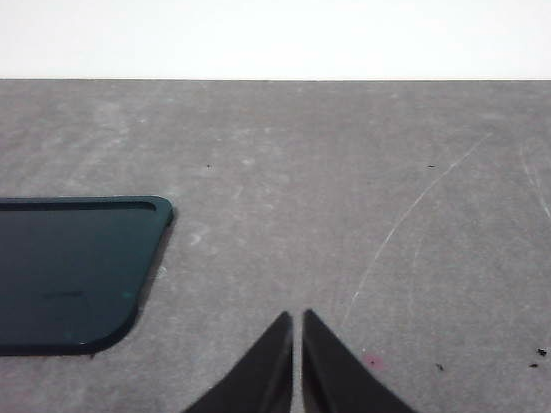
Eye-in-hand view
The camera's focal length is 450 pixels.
farther object (the spot at (x=149, y=127) | the spot at (x=377, y=344)): the spot at (x=149, y=127)
spatial distance the spot at (x=276, y=284) to the spot at (x=482, y=304): 13.4cm
true distance the spot at (x=355, y=0) to the spot at (x=219, y=26): 19.2cm
